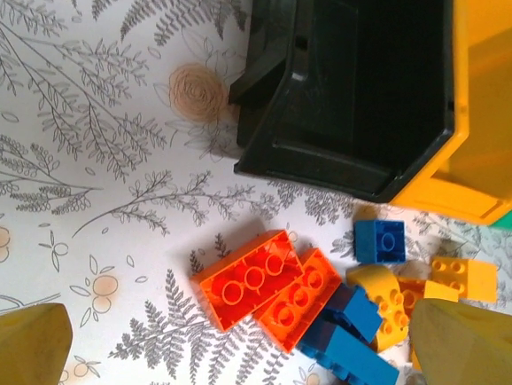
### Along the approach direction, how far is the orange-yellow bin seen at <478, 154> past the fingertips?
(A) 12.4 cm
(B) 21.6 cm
(B)

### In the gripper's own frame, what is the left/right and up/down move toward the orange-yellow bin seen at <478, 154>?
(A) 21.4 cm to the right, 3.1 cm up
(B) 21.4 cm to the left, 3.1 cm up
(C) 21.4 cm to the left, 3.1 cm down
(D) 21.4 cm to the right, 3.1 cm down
(D)

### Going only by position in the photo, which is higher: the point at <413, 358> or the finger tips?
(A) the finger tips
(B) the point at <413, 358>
(A)

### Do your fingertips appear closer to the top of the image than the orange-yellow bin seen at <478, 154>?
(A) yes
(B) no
(B)

